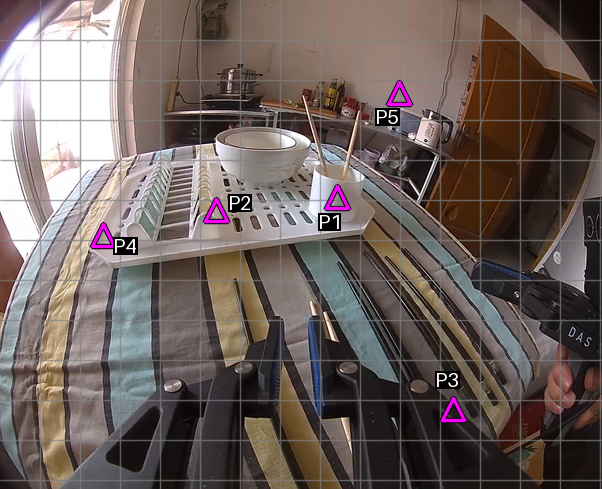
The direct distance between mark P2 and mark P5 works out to 67.8 in.
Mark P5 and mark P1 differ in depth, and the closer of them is mark P1.
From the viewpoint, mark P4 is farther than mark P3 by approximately 6.4 in.
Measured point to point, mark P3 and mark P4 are 13.6 in apart.
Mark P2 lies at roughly 11.4 in from the camera.
